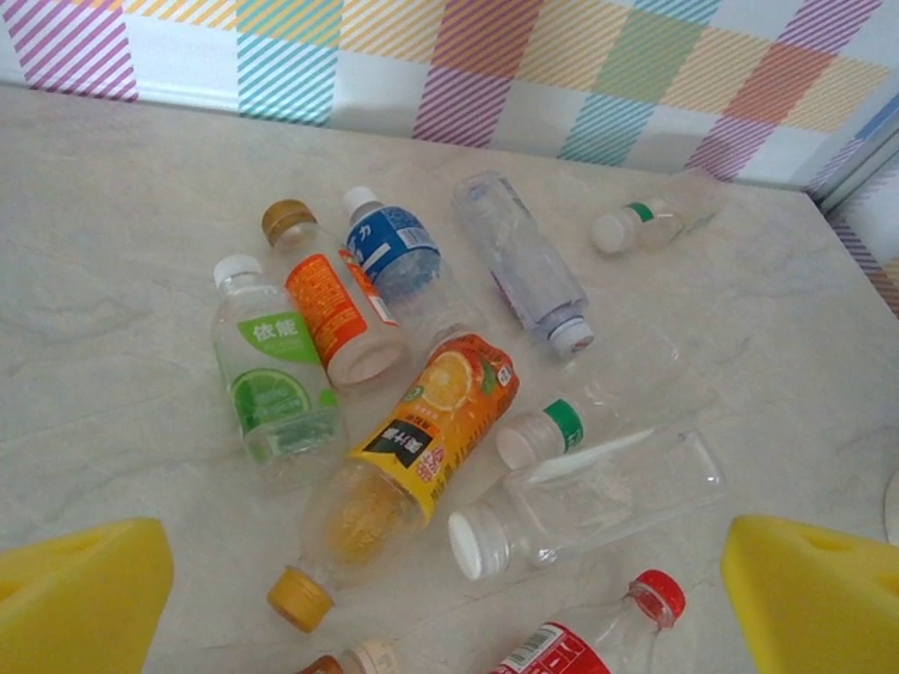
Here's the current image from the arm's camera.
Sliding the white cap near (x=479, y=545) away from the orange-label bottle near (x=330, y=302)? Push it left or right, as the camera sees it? right
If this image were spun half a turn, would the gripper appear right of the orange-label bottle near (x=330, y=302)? no
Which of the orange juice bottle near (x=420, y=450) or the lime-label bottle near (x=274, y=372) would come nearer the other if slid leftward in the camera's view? the orange juice bottle
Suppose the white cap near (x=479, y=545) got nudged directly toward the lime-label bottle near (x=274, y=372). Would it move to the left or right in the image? left
